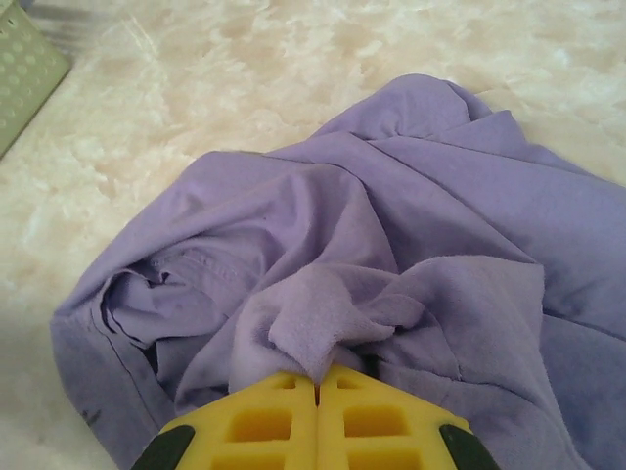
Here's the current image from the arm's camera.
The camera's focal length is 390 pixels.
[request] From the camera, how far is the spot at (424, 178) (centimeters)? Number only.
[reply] 24.0
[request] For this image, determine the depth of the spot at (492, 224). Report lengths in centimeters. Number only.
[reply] 22.9
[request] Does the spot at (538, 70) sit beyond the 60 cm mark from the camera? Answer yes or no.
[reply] no
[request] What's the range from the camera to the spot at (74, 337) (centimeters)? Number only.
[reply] 26.8
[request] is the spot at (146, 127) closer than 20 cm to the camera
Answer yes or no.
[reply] no
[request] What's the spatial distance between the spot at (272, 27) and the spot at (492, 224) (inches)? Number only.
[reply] 12.2
